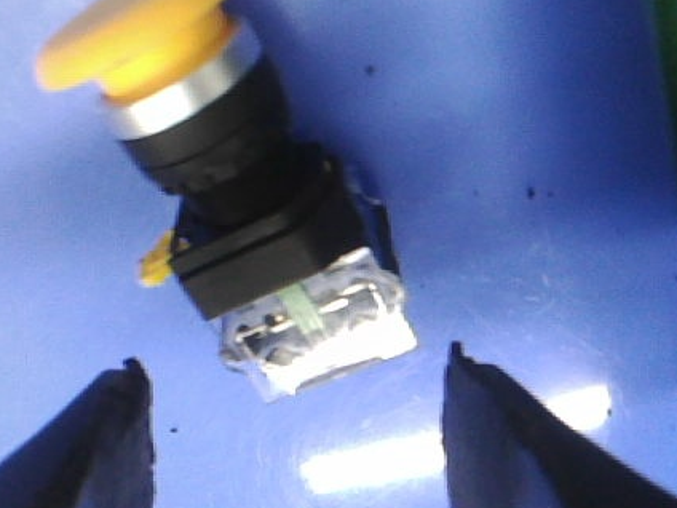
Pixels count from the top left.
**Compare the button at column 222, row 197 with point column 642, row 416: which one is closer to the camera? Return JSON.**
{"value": "button at column 222, row 197"}

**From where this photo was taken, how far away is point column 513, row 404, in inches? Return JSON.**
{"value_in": 4.0}

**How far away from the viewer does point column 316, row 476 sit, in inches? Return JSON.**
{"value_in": 7.6}

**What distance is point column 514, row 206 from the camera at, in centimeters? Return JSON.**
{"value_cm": 15.7}

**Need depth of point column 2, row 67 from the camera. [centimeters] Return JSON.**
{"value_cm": 14.1}

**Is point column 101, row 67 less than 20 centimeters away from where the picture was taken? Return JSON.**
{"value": true}

